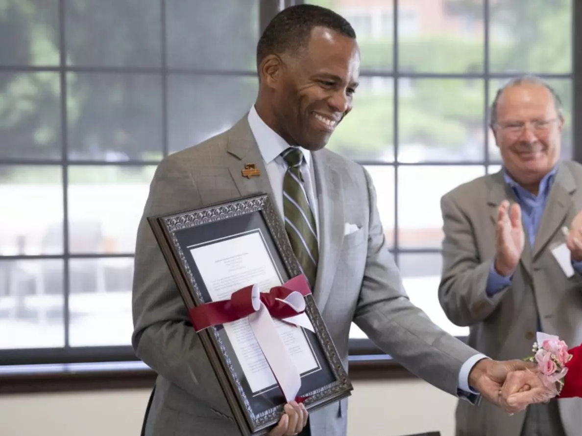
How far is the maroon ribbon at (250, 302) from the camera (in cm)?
429.5
